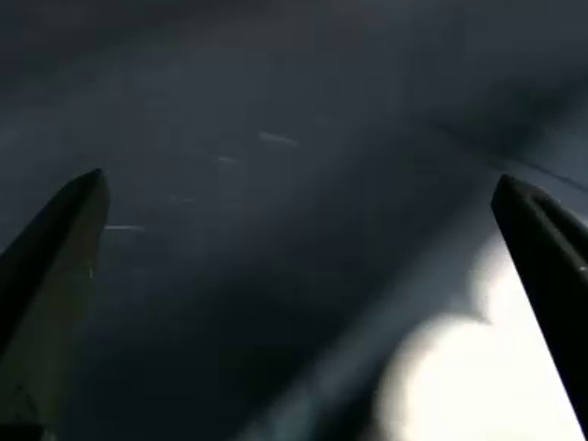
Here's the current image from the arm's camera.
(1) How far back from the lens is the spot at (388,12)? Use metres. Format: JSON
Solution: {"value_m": 0.542}
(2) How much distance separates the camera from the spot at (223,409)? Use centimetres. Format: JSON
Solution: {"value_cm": 36.9}
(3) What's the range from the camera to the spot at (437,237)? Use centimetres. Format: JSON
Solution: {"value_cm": 50.5}
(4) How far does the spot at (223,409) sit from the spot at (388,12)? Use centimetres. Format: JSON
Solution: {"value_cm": 43.1}
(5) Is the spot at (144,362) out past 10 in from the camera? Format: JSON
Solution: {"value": true}
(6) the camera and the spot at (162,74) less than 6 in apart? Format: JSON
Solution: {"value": false}
